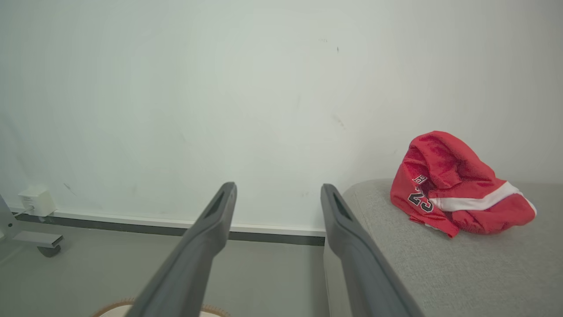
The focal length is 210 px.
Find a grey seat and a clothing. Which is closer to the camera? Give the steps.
Grey seat: at (472, 274), depth ~ 23.7 cm
Clothing: at (448, 190), depth ~ 30.8 cm
Depths: 23.7 < 30.8
Answer: grey seat
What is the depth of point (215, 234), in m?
0.083
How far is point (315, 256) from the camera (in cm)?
70.6
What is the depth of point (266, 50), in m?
0.492
